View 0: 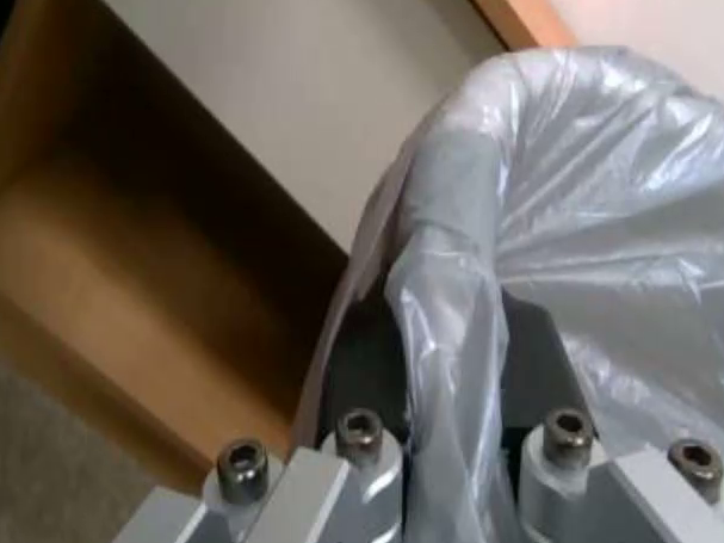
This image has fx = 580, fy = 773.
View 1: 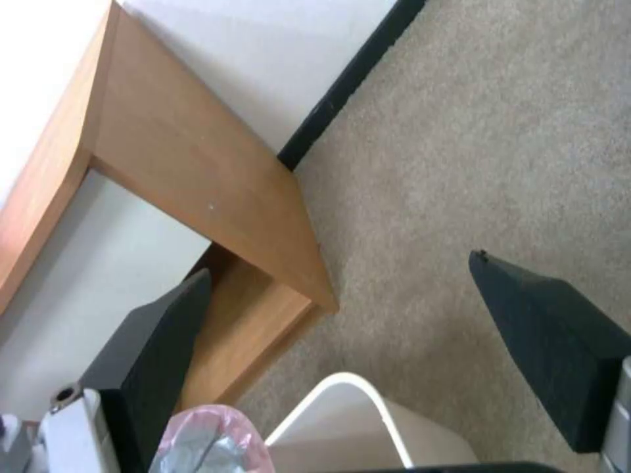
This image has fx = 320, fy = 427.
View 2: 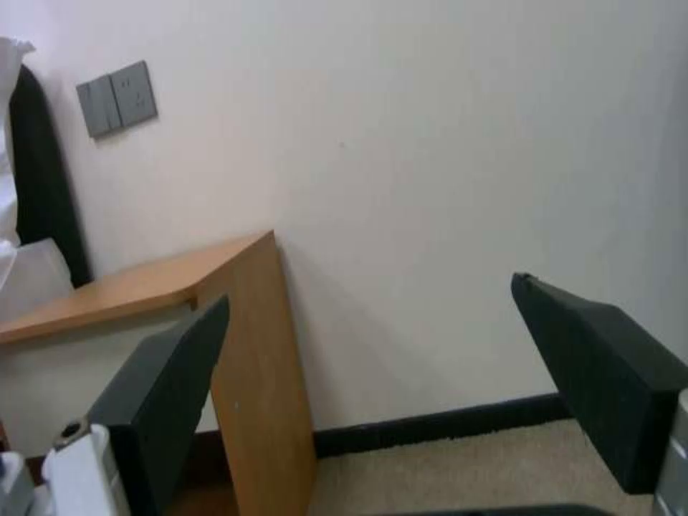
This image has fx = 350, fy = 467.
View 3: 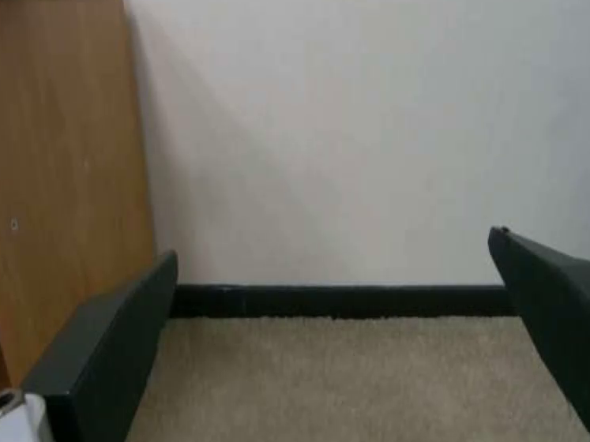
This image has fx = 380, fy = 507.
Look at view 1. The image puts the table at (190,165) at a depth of 43.8cm.
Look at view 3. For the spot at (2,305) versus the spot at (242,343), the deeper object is the spot at (242,343).
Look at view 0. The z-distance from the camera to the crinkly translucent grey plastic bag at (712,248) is 14.3cm.
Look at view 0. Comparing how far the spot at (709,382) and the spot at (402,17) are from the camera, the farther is the spot at (402,17).
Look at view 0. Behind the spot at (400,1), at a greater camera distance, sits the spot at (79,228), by 20.1cm.
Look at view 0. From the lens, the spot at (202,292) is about 59.1cm away.
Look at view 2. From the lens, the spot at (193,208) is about 80.0cm away.
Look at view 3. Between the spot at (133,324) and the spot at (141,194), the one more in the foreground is the spot at (133,324).
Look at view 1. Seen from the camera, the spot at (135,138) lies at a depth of 36.8cm.
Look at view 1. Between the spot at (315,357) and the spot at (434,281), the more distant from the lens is the spot at (315,357).
